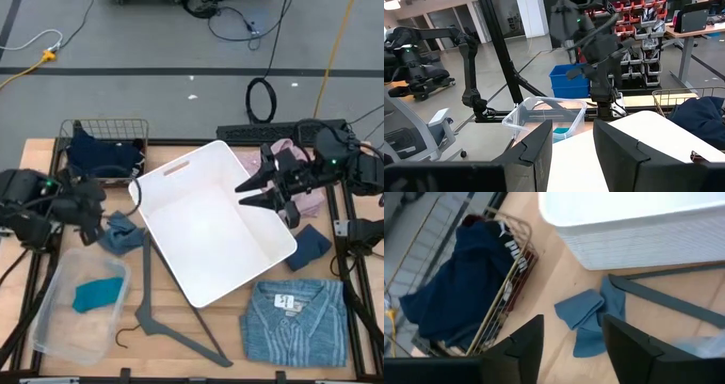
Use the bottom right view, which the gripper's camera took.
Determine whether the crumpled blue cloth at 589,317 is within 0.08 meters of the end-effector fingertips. no
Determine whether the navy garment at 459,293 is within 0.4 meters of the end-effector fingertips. yes
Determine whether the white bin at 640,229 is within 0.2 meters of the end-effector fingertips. yes
